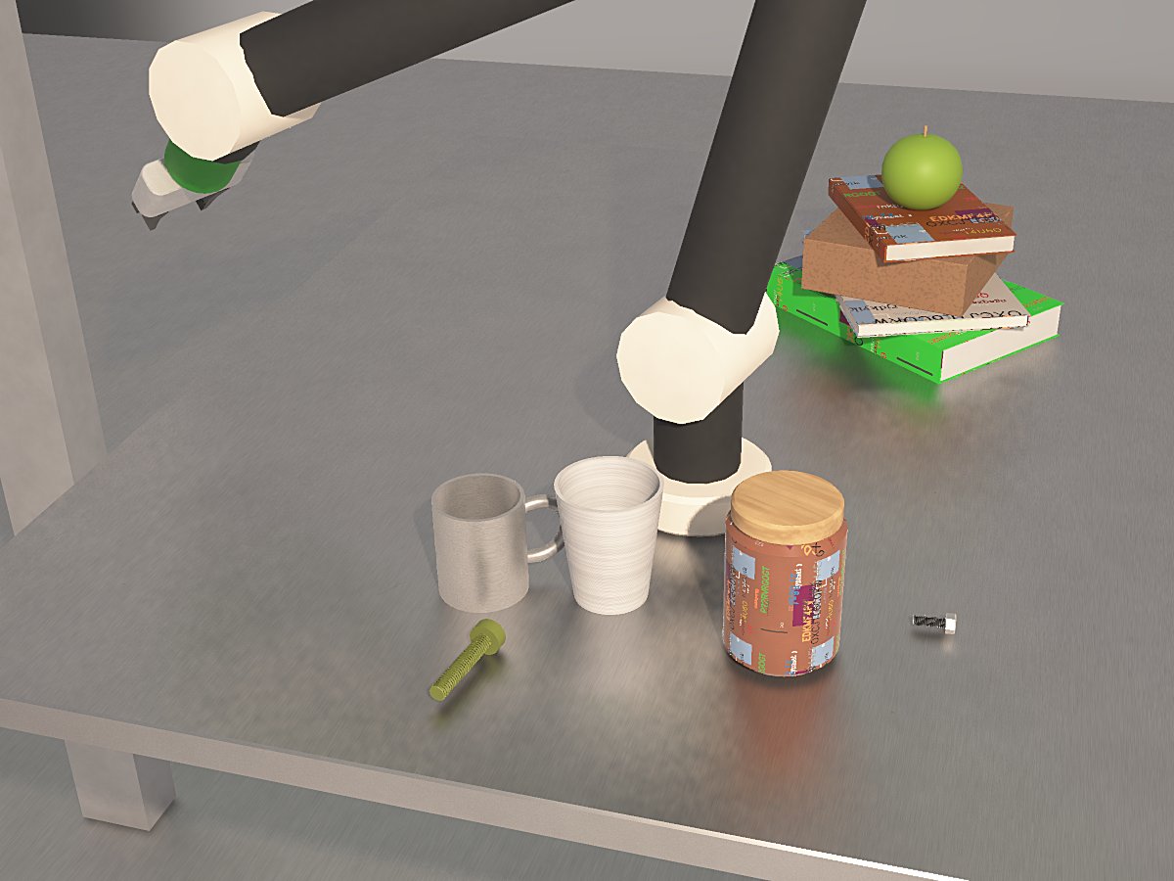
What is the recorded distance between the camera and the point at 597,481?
3.607ft

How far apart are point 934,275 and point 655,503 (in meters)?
0.48

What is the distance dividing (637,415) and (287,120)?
39.7cm

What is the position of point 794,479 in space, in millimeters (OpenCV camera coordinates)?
(138, 26, 1010)

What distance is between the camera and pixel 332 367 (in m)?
1.44

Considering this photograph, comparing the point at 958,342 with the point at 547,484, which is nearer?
the point at 547,484

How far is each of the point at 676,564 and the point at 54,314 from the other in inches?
39.39

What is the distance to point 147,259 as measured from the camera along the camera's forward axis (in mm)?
4066

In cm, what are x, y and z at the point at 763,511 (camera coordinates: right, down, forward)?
(11.3, 4.5, 97.5)

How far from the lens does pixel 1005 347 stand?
1426mm

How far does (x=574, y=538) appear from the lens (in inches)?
41.57

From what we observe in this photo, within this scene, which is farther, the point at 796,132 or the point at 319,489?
the point at 319,489

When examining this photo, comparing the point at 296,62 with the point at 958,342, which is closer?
the point at 296,62

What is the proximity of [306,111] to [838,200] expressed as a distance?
569mm

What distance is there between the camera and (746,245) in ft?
3.48

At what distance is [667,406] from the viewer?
1.13m

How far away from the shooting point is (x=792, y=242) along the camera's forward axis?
5.547ft
